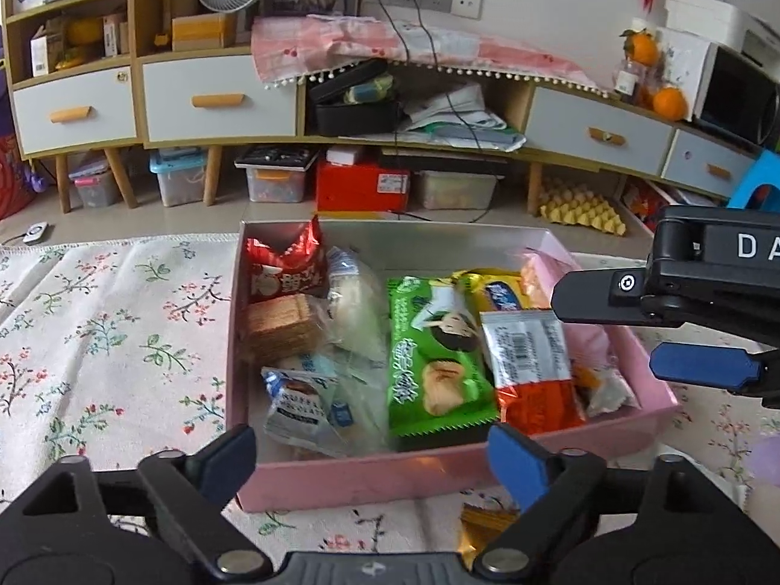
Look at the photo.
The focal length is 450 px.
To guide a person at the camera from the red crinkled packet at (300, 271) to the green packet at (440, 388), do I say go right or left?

right

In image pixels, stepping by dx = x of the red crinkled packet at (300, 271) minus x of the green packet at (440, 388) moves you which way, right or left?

left

